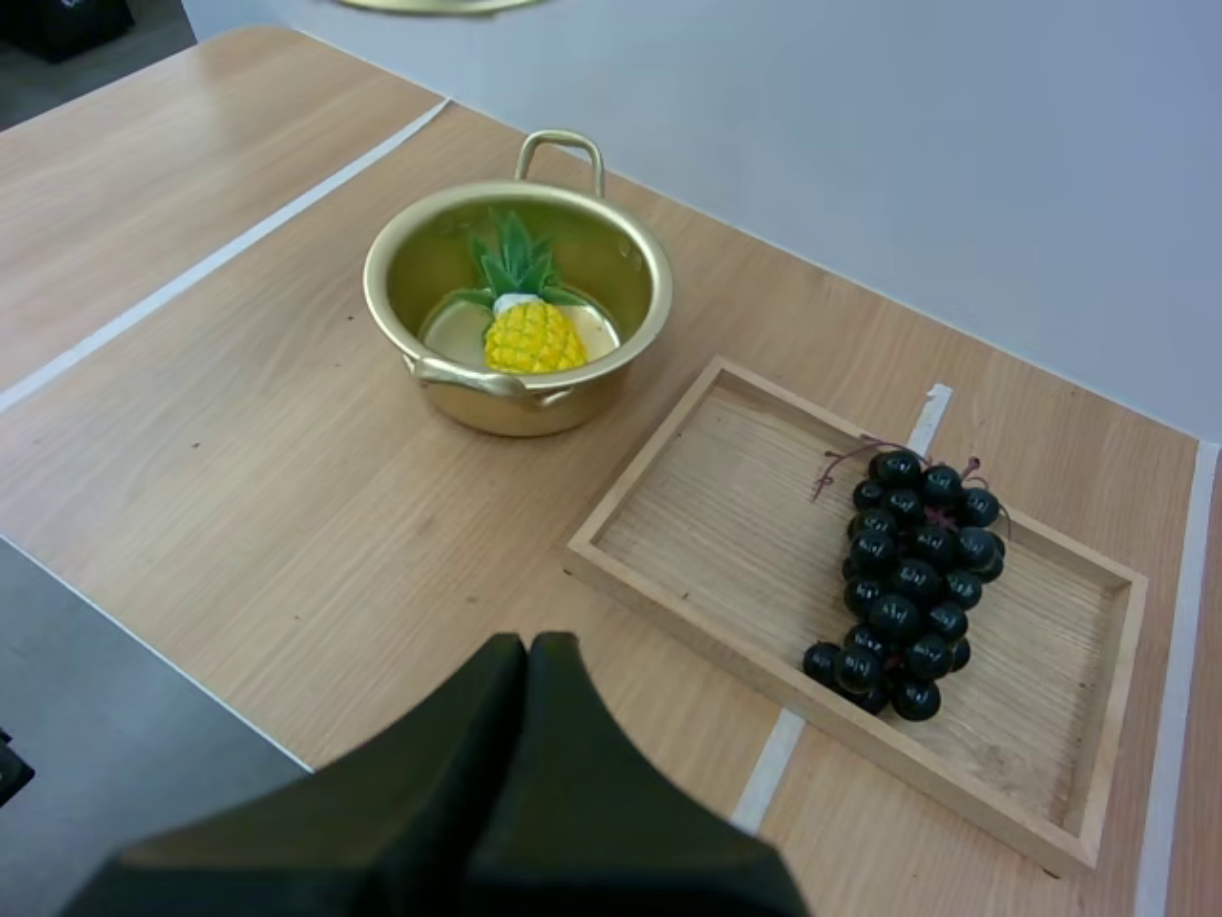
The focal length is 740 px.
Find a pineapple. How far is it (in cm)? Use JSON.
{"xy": [531, 335], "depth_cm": 39.4}
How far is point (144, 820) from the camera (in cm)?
90.3
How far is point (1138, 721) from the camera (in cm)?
36.3
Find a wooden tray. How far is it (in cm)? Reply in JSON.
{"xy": [711, 539], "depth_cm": 38.8}
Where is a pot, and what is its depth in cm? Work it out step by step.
Location: (608, 258)
Edge pixels: (456, 188), (599, 409)
Apparent size = sqrt((599 - 456)^2 + (409 - 188)^2) = 263 px
Real size ≈ 15.8 cm
Distance from the camera = focal length * real size / apparent size = 740 * 15.8 / 263 = 44.5 cm
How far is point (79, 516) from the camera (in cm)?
36.9
